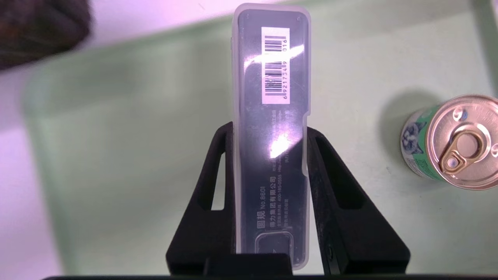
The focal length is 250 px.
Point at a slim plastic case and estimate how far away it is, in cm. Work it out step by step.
Location: (270, 26)
Edge pixels: (234, 136), (305, 136)
Size in pixels = 305 − 234 = 71 px
Real size ≈ 3.6 cm
Depth = focal length × real size ÷ size in pixels = 250 × 3.6 ÷ 71 = 12.7 cm
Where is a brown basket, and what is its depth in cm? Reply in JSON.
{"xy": [44, 24], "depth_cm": 14.6}
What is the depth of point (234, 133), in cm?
12.7
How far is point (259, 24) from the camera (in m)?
0.118
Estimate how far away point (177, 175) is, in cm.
20.3
